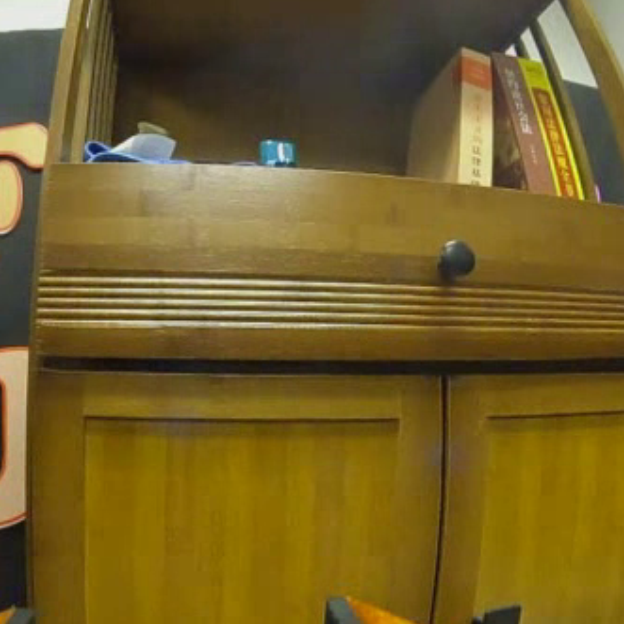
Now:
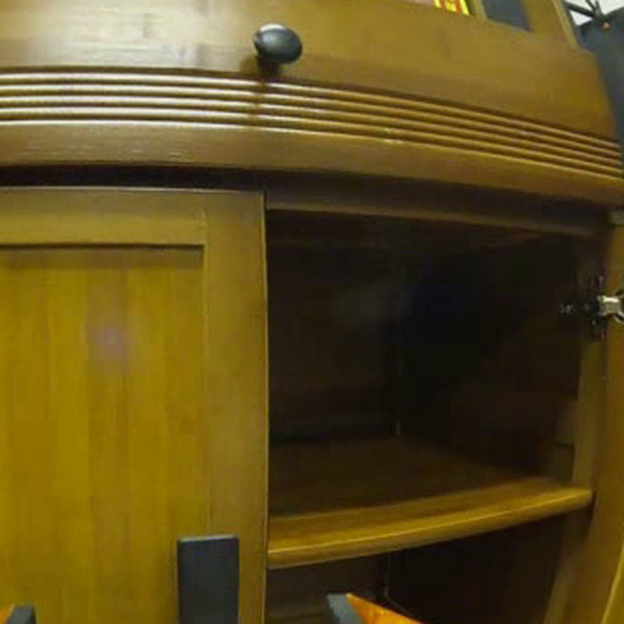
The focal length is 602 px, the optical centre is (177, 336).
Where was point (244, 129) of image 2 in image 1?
[430, 329]
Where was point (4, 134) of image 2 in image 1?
[256, 332]
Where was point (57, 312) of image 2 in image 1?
[295, 470]
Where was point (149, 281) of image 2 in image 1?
[361, 447]
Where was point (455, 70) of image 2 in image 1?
[578, 258]
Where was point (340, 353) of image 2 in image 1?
hidden
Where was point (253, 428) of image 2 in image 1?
[425, 550]
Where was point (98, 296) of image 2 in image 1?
[325, 458]
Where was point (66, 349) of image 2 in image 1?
[300, 497]
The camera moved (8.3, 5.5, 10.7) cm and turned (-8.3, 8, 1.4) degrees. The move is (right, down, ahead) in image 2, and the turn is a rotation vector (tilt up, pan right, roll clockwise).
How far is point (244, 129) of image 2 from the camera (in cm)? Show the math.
Match in image 1: (430, 329)
Lens distortion: too large to triangulate
Estimated depth ≈ 29.9 cm
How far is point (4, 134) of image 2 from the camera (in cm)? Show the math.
Match in image 1: (256, 332)
Lens distortion: too large to triangulate
Estimated depth ≈ 27.7 cm
